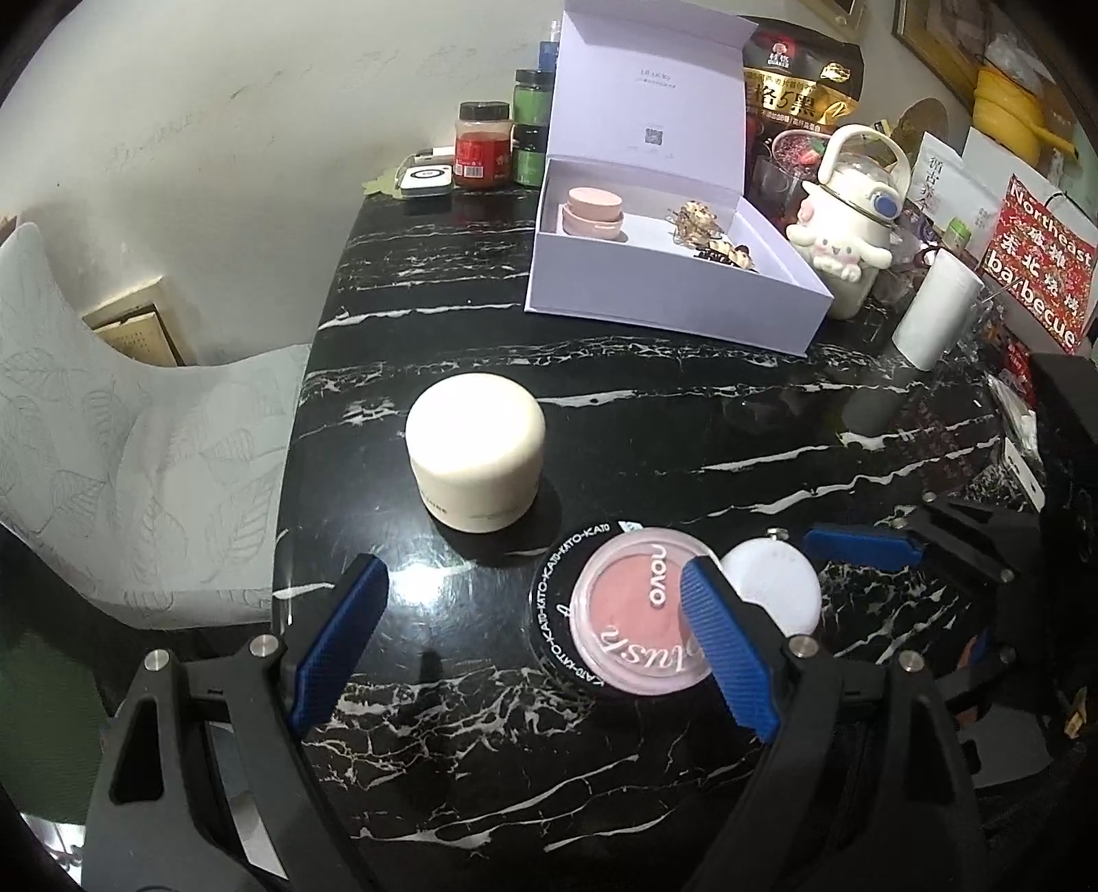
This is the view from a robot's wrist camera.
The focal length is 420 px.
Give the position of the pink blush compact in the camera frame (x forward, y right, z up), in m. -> [0.118, 0.030, -0.055]
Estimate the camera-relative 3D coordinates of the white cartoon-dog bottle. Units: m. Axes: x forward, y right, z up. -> [0.256, 0.262, 0.168]
